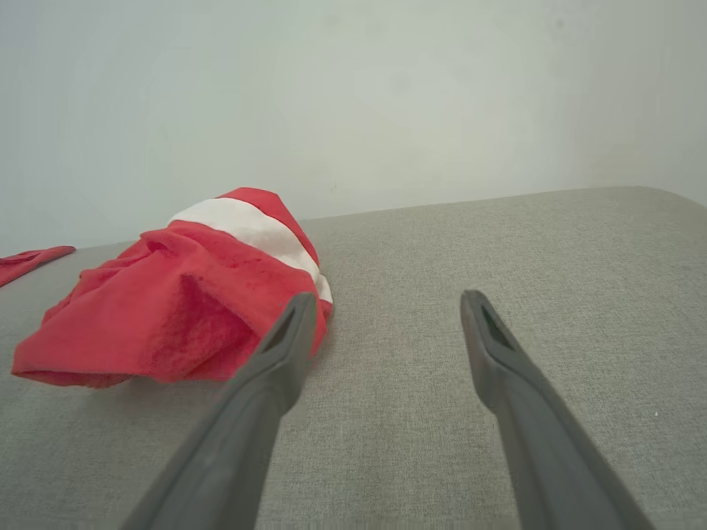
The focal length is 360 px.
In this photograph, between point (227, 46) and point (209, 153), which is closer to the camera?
point (227, 46)

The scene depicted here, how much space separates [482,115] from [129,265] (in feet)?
1.751

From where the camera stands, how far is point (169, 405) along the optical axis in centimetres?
24.4

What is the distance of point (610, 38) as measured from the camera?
49.7cm

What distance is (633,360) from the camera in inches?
7.68

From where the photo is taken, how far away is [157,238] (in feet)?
0.784

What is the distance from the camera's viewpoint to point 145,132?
2.191 ft

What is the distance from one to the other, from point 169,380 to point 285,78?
20.89 inches

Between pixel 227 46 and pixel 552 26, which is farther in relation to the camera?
pixel 227 46

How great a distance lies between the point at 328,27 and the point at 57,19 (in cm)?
42.7

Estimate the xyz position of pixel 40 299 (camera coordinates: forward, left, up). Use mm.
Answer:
(419, 339, -38)

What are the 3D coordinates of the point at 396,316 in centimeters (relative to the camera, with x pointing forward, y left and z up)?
(26.9, -3.2, -3.9)

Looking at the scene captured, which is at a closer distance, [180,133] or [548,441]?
[548,441]

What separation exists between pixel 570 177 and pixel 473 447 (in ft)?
1.875

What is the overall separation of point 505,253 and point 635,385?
0.161m

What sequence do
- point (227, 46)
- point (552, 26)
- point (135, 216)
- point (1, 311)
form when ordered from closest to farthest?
1. point (1, 311)
2. point (552, 26)
3. point (227, 46)
4. point (135, 216)

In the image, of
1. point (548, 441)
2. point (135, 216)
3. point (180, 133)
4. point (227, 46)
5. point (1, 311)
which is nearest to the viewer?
point (548, 441)

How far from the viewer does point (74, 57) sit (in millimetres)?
632

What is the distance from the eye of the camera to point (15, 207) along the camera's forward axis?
0.771 m

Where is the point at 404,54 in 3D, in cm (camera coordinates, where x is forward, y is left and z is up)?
(55.4, -7.7, 31.6)

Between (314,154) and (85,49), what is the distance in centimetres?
38.9

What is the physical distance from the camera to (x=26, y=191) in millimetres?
751

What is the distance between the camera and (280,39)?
1.882 feet
